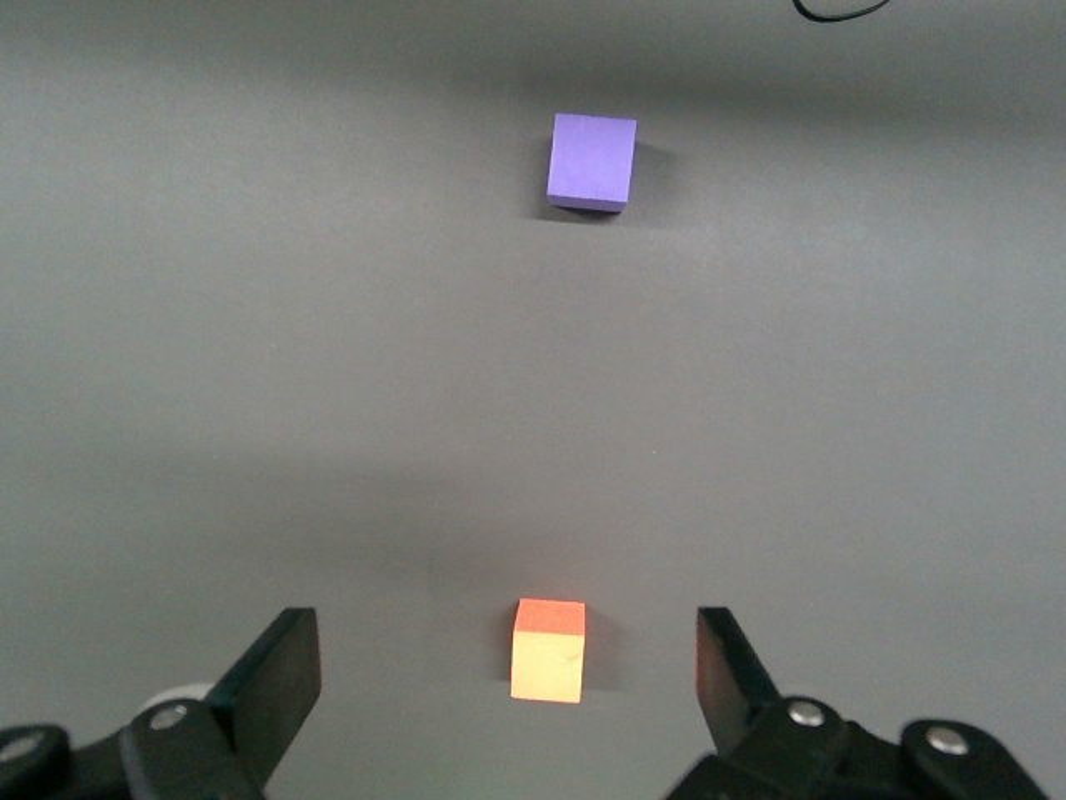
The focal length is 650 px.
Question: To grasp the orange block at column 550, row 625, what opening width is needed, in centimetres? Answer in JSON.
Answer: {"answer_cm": 5.7}

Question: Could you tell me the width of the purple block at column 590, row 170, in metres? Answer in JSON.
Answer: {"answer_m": 0.059}

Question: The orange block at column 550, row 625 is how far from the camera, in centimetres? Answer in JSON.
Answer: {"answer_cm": 55.4}

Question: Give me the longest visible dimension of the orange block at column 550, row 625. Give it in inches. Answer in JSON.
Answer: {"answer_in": 3.3}

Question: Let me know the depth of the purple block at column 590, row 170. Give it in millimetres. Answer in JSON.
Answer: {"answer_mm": 482}

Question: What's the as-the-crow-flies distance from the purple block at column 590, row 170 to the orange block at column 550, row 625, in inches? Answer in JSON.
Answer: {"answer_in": 14.7}

